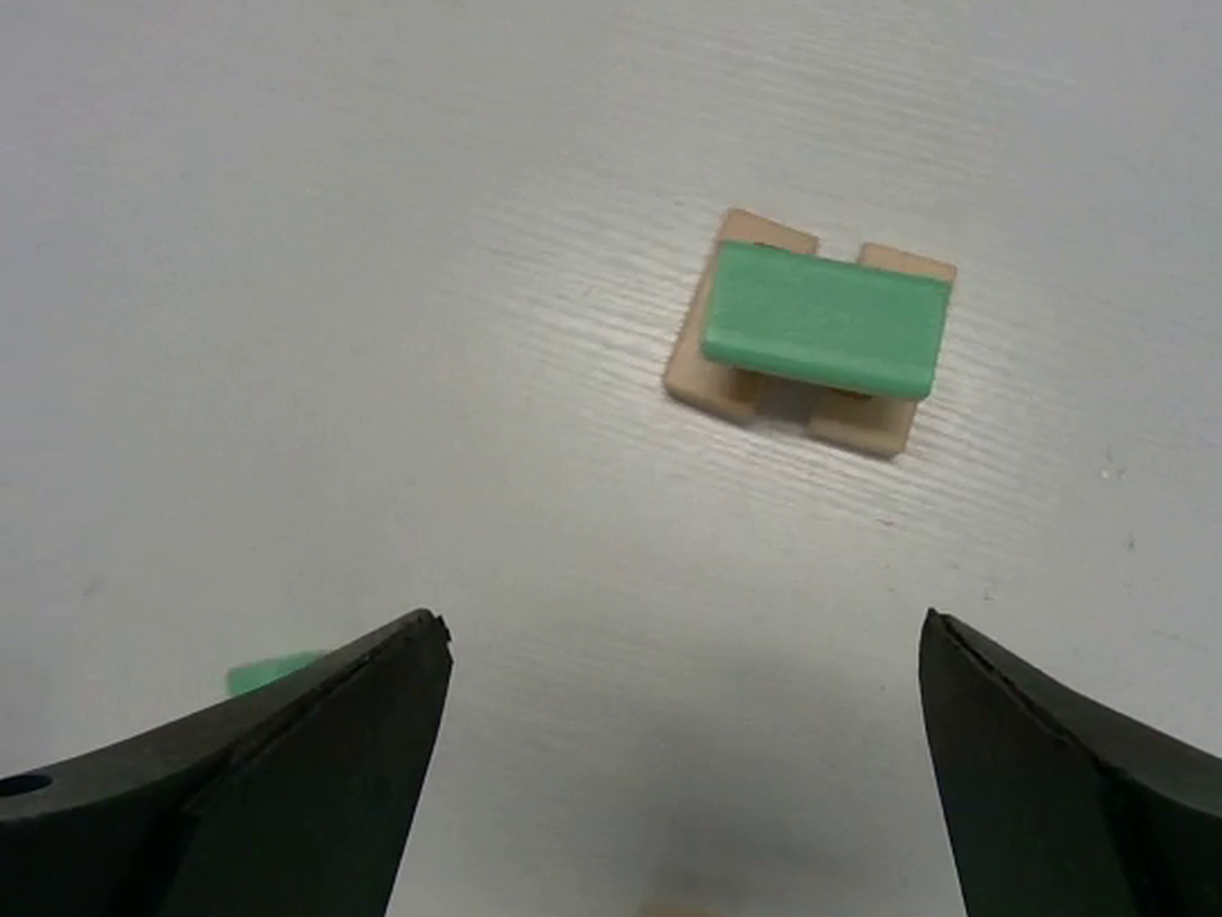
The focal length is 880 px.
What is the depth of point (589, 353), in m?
0.289
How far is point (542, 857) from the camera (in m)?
0.288
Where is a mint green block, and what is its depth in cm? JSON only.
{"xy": [850, 327], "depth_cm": 22.5}
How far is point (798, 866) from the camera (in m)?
0.284
